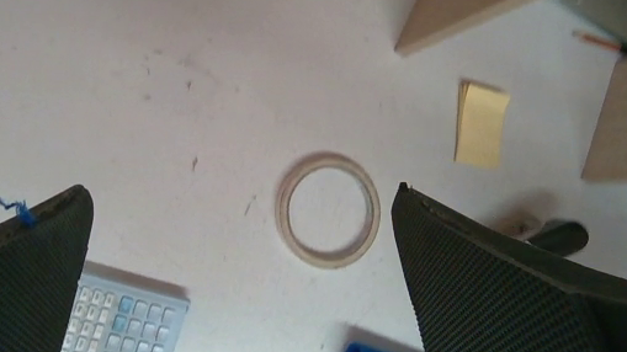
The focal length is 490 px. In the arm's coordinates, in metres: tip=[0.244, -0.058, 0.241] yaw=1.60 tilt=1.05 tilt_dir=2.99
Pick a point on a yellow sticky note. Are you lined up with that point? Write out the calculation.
Yellow sticky note: at (483, 105)
Spot straight below the gripper: (146, 203)
Error right in the image ≈ 0.316 m
Error up in the image ≈ 0.097 m
Image right, in the arm's axes = (cos(yaw), sin(yaw)) = (cos(1.60), sin(1.60)) = (-0.029, 1.000)
Image up, in the arm's axes = (-sin(yaw), cos(yaw)) = (-1.000, -0.029)
Move = error right × image right + error up × image up = 0.316 × (-0.029, 1.000) + 0.097 × (-1.000, -0.029) = (-0.106, 0.313) m
New position = tip + move = (0.244, -0.058) + (-0.106, 0.313) = (0.138, 0.255) m
Length of the move = √((-0.106)² + 0.313²) = 0.330 m
Lined up (within 0.02 m)? 0.330 ≥ 0.02, so no
